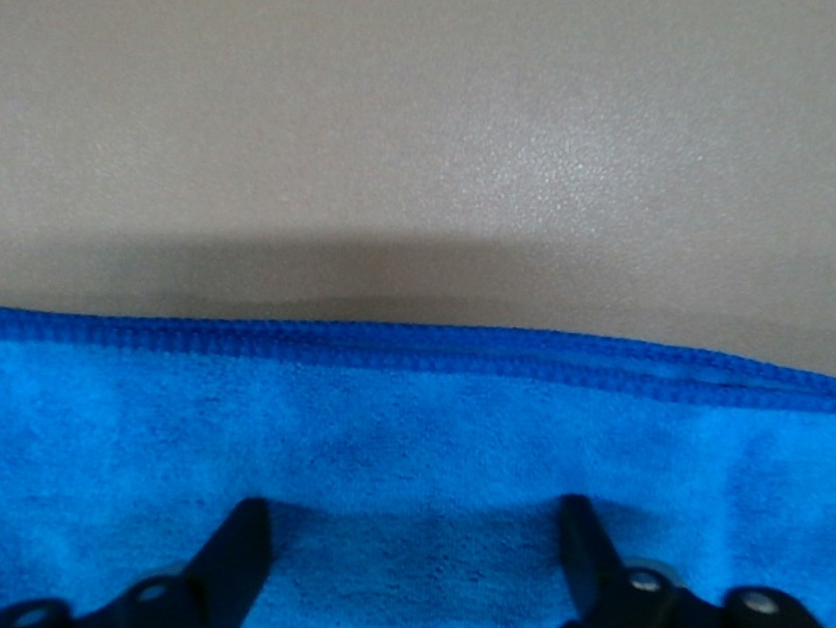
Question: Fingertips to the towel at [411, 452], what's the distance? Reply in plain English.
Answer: It measures 3.7 centimetres.

